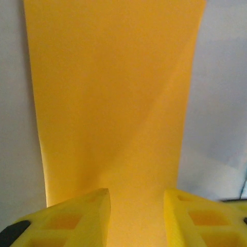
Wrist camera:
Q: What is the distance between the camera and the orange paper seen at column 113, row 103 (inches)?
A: Maybe 3.8 inches.
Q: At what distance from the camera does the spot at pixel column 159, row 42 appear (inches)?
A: I'd estimate 4.1 inches.
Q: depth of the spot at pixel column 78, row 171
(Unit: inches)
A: 3.7 inches or so.
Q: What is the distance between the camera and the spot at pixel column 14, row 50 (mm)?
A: It's roughly 65 millimetres from the lens.
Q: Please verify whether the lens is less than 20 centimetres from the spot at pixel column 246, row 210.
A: yes
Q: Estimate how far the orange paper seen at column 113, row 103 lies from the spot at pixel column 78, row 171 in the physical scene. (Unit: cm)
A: Straight line: 3.5 centimetres.
